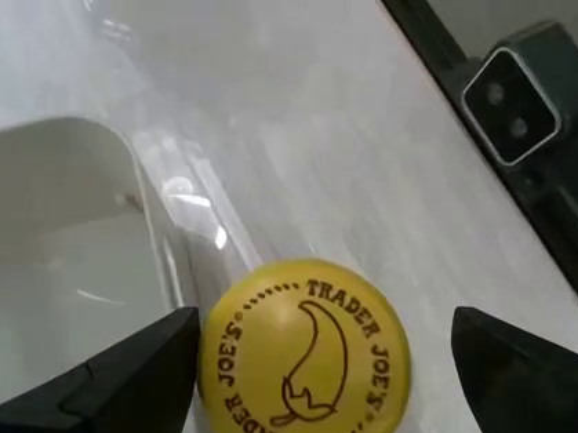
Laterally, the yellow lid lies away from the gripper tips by 0.3 inches left.
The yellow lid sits 3.5 inches from the camera.
